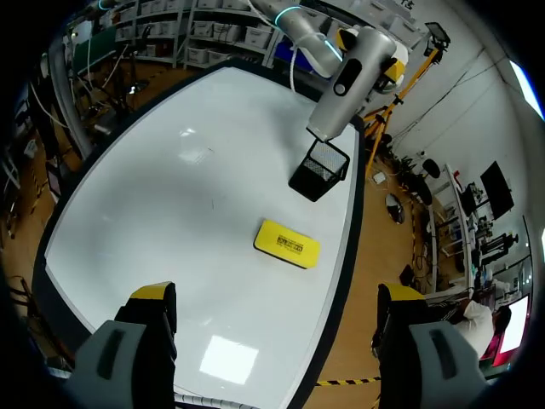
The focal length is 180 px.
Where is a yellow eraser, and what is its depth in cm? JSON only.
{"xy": [275, 240], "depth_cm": 28.8}
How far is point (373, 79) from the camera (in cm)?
15.5
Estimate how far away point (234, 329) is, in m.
0.228
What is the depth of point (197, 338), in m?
0.202
